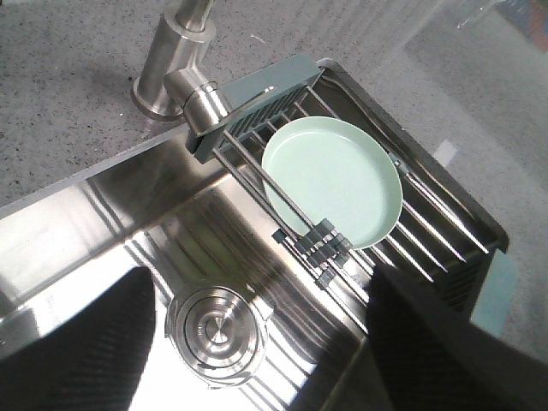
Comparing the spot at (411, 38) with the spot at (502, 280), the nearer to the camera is the spot at (502, 280).
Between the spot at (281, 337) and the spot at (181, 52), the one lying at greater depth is the spot at (281, 337).
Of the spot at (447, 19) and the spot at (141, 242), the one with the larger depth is the spot at (447, 19).
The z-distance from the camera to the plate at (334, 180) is 553 millimeters.
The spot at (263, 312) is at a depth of 574 millimeters.
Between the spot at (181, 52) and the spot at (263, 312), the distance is 366 millimeters.
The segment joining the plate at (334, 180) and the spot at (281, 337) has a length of 222 millimeters.
